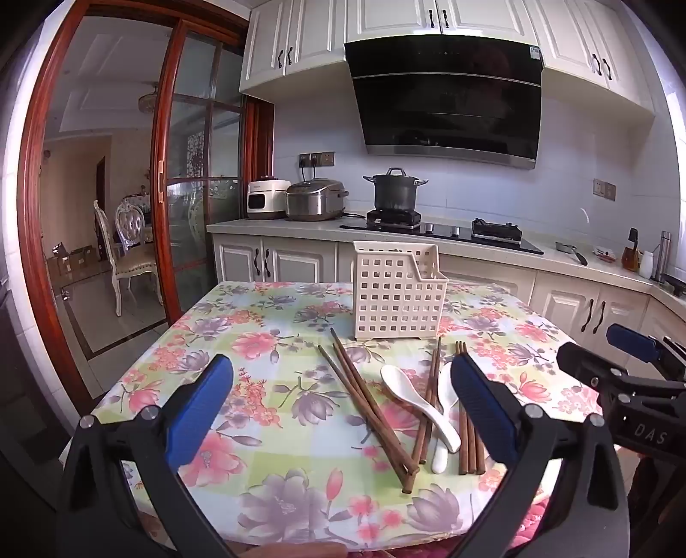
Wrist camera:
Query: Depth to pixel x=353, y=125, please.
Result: 54.8 in
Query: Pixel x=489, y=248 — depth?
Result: 29.9 in
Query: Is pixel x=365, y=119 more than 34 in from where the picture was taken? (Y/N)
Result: Y
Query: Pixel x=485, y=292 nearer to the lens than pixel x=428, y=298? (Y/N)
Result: N
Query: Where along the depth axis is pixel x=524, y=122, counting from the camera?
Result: 32.8 in
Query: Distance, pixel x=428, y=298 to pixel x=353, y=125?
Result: 54.4 in
